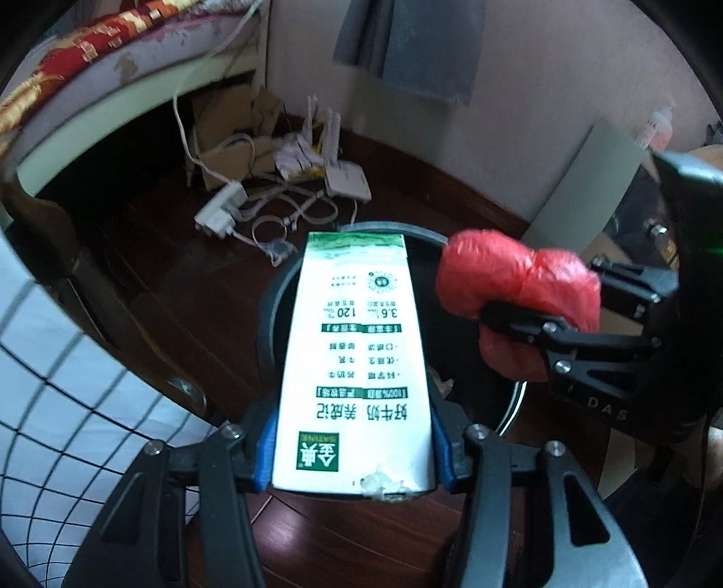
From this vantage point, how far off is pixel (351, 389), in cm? 9.3 centimetres.
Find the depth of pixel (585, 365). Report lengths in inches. The depth is 3.4 inches.
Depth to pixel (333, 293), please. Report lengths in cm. Estimated at 12.0 centimetres.
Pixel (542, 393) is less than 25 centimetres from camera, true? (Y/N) N
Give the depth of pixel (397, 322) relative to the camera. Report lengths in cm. Roughly 11.0 centimetres.
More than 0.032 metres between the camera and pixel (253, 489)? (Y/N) Y
